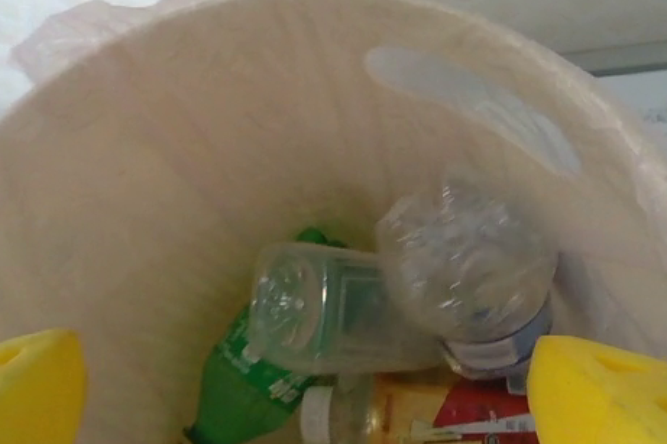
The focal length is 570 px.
1. My fingers vs the bin at x=112, y=210: how far apart, left to right in mm?
left 90 mm
2. My fingers vs the green bottle at x=251, y=395: how far apart, left to right in mm?
left 32 mm
3. Estimate how far from the lens the green bottle at x=251, y=395 is. I need it in mm.
approx. 322 mm
4. What's the approach-axis offset to the bin at x=112, y=210 from the fingertips in mm?
approx. 154 mm
5. Would you say the end effector should go up or down, in its camera view, to point directly at the green bottle at x=251, y=395?
down
